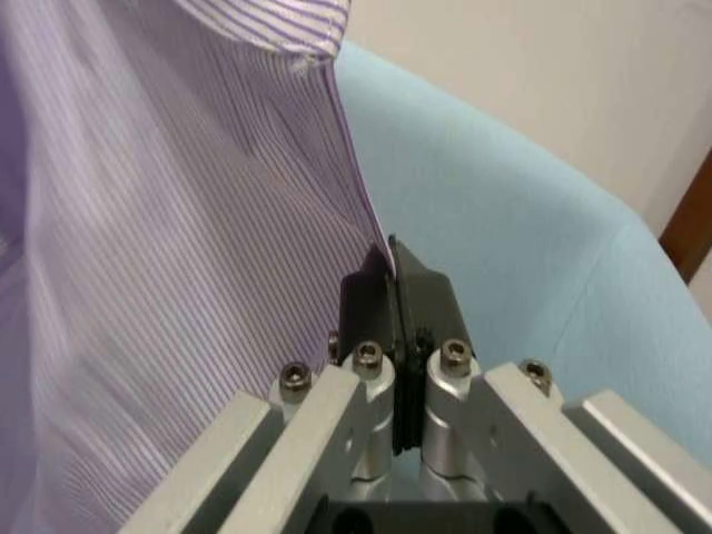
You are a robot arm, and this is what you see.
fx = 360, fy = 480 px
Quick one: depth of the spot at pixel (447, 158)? 438 mm
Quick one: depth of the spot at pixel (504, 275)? 451 mm
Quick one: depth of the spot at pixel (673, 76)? 461 mm
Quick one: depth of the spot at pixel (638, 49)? 456 mm
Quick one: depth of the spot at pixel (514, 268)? 447 mm
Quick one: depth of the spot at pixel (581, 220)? 430 mm
